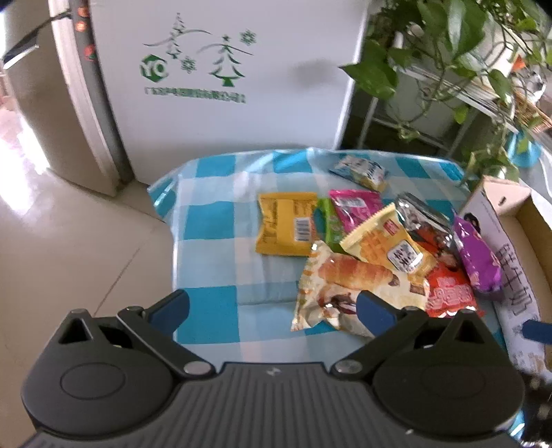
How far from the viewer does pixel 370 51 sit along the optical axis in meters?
0.294

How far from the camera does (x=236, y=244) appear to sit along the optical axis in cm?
26.7

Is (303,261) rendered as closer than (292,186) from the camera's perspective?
Yes

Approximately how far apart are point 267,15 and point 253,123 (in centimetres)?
18.8

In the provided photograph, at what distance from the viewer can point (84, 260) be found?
1.823 feet

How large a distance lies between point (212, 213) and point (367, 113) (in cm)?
48.5

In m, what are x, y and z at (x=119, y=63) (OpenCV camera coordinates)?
(-0.309, -0.341, 0.367)

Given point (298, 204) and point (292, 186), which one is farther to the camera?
point (292, 186)

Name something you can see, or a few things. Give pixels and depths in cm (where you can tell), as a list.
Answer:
- checked cloth (214,221): 28.6 cm
- cardboard box (511,221)

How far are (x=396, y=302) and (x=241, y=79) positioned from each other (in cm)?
36.1

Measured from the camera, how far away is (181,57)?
0.334m

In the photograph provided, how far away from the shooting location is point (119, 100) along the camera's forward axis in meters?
0.450

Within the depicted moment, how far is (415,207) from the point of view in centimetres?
27.0

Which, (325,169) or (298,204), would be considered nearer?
(298,204)

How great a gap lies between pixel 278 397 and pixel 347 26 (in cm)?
35.6

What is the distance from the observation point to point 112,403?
3.9cm

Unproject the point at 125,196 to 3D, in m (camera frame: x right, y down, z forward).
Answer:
(-0.443, -0.105, 0.677)

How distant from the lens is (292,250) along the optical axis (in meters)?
0.255
